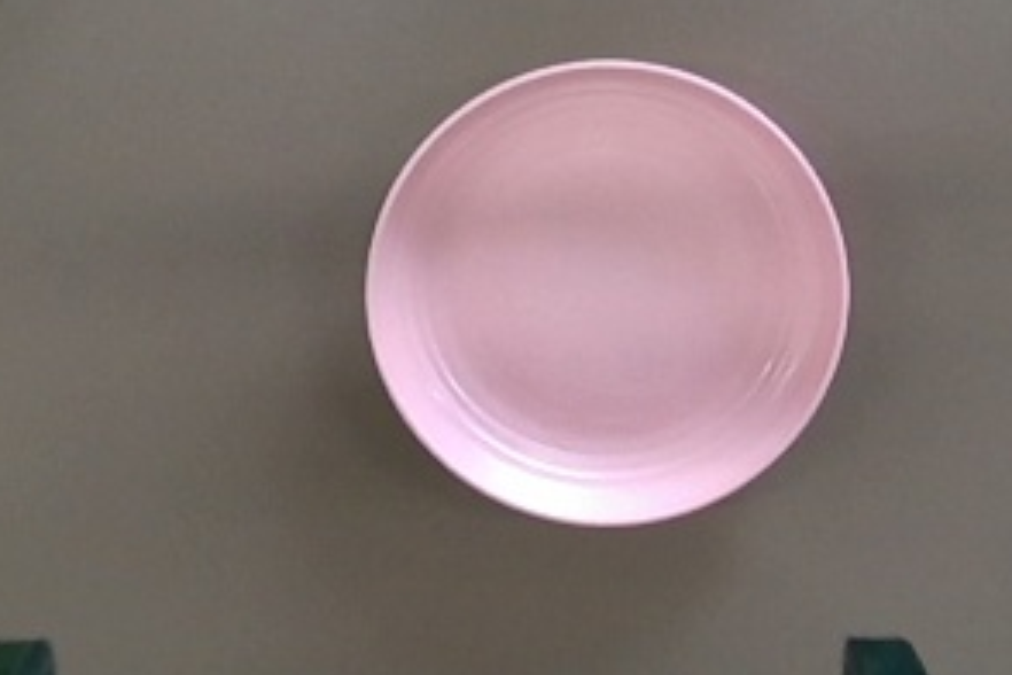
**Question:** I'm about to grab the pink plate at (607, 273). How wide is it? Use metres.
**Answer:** 0.194 metres.

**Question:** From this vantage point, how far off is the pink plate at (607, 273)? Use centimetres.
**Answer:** 56.8 centimetres.

